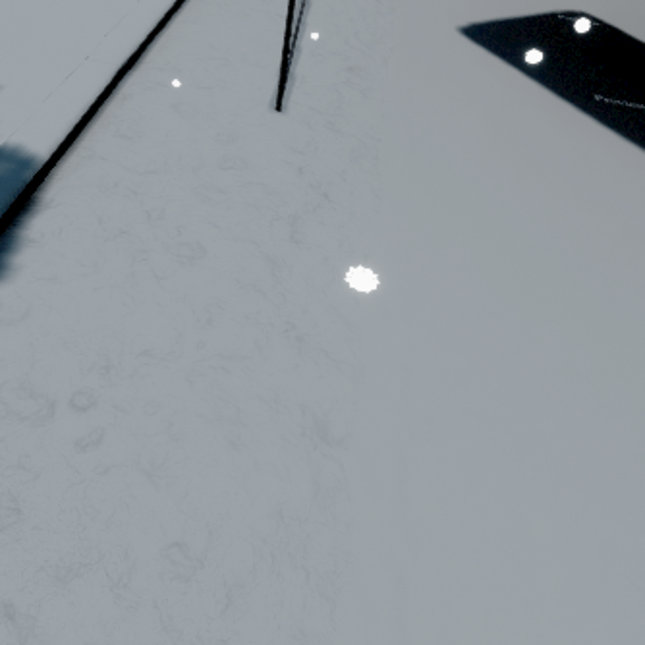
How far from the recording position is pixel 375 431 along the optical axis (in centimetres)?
378

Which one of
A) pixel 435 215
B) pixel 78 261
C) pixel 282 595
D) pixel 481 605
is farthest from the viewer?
pixel 435 215

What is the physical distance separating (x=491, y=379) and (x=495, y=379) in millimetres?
29

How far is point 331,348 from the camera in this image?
4.02 meters

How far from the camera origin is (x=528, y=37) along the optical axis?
8115 millimetres

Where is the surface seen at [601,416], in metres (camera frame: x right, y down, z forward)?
(1.77, 0.56, 4.12)

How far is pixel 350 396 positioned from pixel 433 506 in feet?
2.50

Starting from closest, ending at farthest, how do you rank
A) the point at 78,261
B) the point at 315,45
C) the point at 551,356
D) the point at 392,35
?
the point at 78,261 < the point at 551,356 < the point at 315,45 < the point at 392,35

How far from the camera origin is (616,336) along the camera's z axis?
4604 mm

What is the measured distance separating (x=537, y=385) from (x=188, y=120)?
3.61 metres

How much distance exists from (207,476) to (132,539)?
1.49 ft

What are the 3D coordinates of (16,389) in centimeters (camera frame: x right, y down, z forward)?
(-167, 34, 341)

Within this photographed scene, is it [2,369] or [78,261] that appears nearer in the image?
[2,369]

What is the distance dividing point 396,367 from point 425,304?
64 cm

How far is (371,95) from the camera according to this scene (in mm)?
6262

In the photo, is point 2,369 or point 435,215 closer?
point 2,369

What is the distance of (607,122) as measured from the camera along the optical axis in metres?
6.81

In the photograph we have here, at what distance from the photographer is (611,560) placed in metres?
3.52

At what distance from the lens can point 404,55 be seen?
717 centimetres

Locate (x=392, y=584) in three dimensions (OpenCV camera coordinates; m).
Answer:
(0.34, 1.24, 3.26)

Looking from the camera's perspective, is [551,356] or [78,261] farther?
[551,356]

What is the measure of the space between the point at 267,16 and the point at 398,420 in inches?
216

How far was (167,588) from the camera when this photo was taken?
9.69 ft
